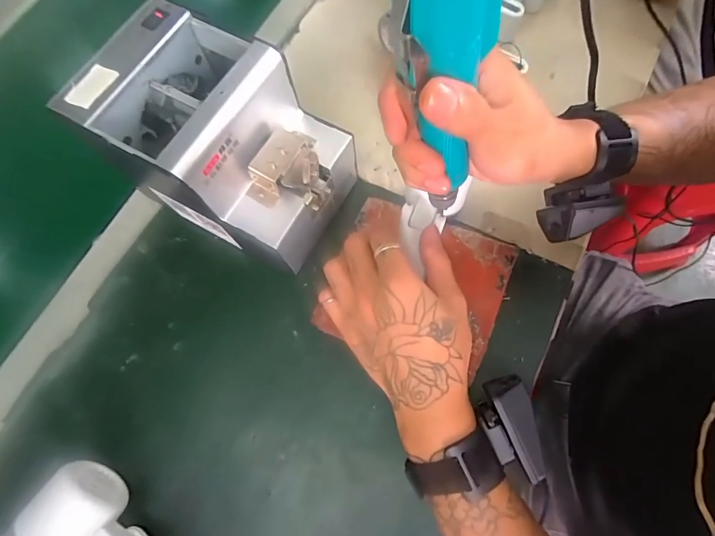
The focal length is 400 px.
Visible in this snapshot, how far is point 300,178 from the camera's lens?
332 mm

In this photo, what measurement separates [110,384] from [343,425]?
0.21m

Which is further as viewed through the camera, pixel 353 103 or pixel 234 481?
pixel 353 103

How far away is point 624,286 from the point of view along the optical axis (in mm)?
506

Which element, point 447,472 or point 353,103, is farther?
point 353,103

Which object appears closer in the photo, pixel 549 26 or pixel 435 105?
pixel 435 105

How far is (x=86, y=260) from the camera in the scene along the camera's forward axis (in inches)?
16.32

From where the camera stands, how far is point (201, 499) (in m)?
0.34

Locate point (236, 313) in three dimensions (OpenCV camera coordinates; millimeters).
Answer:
(-116, 44, 392)

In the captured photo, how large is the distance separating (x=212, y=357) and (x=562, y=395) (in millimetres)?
394

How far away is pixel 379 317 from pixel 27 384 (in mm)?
329

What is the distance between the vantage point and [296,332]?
37.8 cm

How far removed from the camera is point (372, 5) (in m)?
0.48

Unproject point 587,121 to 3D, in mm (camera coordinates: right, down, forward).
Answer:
(158, -101, 263)

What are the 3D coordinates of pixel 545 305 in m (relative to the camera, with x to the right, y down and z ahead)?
(0.177, 0.035, 0.364)

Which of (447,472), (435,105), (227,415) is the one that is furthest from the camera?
(227,415)

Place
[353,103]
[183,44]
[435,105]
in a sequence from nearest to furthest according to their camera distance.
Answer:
[435,105]
[183,44]
[353,103]

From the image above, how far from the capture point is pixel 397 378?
280 millimetres

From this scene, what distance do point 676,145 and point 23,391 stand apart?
57.0 centimetres

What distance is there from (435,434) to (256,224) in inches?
8.19

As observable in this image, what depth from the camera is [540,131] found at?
0.739 feet

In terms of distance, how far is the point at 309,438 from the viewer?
13.81 inches

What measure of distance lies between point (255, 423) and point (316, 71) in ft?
1.23
